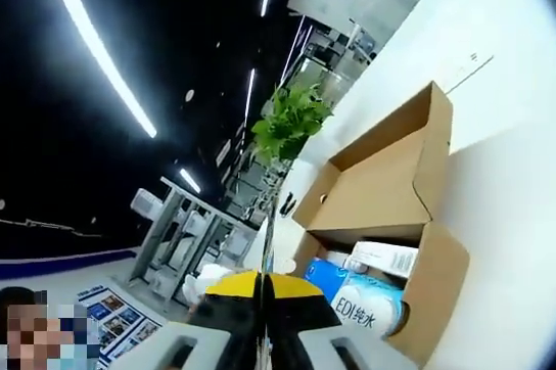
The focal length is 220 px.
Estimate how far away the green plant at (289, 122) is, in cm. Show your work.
Actual size ≈ 17.8 cm
Endpoints: (272, 107), (308, 138)
Size in pixels = √((308 − 272)² + (138 − 107)²) = 48 px
Depth = focal length × actual size ÷ size in pixels = 220 × 17.8 ÷ 48 = 81.6 cm
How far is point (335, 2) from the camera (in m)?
3.38
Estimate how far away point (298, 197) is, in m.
1.05
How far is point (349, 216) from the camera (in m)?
0.27
